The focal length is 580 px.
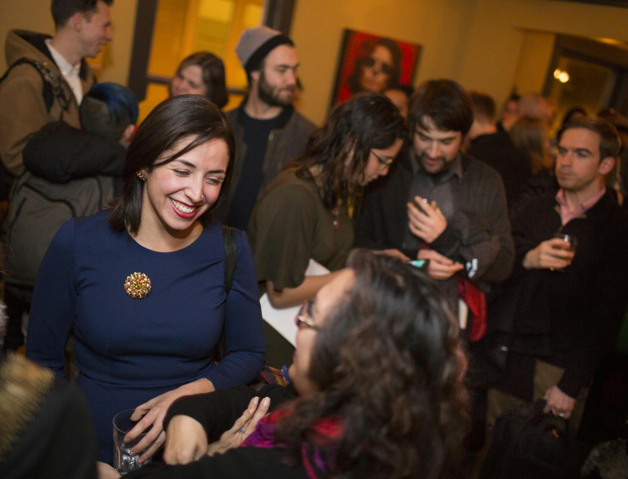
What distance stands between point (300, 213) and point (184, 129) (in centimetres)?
69

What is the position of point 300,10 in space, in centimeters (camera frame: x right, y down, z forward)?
(-13, -212, 537)

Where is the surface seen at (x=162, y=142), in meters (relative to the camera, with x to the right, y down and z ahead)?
(-0.46, -0.30, 1.77)

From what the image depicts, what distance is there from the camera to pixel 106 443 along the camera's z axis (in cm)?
178

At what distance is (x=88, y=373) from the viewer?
1.80 meters

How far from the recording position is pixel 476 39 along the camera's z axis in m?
6.77

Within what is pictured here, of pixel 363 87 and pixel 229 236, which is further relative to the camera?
pixel 363 87

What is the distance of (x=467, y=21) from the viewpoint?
680 cm

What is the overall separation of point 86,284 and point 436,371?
1.12 meters

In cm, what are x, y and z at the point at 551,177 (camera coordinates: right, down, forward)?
(137, -35, 333)

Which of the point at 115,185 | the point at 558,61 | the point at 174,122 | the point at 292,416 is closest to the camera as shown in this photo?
the point at 292,416

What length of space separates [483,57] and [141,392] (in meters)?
6.11

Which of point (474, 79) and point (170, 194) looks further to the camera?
point (474, 79)

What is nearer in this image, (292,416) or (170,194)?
(292,416)

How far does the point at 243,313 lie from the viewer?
197 cm

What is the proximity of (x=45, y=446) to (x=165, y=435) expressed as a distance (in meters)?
0.74

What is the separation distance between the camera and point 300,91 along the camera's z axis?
5.55m

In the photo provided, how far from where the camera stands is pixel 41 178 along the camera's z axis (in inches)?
98.9

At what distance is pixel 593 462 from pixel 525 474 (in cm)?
30

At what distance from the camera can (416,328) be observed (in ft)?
3.71

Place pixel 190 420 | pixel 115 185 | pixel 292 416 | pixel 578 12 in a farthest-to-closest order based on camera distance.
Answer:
1. pixel 578 12
2. pixel 115 185
3. pixel 190 420
4. pixel 292 416

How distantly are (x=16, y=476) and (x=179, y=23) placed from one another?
448 centimetres

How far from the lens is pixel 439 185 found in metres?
2.89
